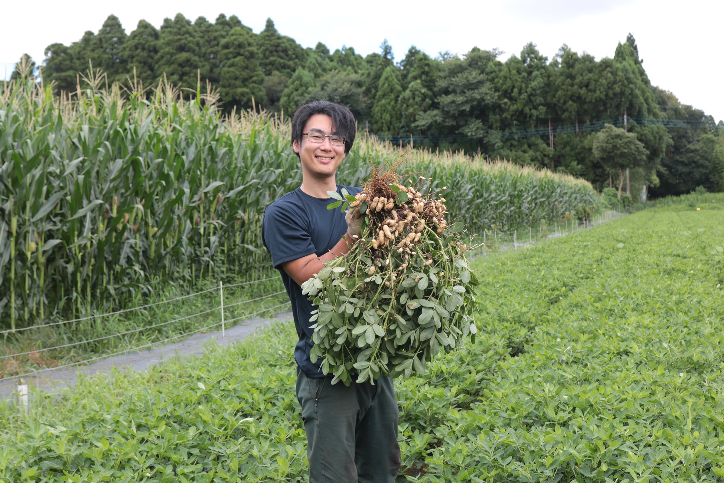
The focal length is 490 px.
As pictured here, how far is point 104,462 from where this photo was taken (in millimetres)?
2770

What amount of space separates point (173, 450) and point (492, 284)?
5.63 m

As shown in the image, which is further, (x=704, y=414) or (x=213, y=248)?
(x=213, y=248)

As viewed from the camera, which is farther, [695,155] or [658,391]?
[695,155]

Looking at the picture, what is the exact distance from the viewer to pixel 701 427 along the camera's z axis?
267cm

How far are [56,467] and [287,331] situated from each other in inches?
129

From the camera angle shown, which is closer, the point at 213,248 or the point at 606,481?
the point at 606,481

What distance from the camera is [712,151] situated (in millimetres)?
55469

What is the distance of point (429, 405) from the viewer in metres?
3.37

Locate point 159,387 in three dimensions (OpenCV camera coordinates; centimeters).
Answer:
(-166, 120, 400)

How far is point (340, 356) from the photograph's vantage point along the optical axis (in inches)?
71.5

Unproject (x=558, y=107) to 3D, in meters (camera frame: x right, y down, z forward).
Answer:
(21.04, -14.30, 52.19)

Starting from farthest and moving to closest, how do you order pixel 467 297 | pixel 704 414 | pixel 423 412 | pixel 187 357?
pixel 187 357
pixel 423 412
pixel 704 414
pixel 467 297

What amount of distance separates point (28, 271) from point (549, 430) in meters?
5.38

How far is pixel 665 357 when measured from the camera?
12.6 ft

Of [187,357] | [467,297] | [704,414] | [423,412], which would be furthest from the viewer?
[187,357]

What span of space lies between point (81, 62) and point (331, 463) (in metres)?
52.4

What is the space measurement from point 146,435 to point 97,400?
1.08m

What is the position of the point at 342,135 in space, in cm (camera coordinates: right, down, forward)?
(-8, -47, 214)

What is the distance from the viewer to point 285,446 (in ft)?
9.51

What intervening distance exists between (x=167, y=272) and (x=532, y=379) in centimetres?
511

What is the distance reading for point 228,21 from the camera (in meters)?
56.4

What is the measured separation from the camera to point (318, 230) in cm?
204
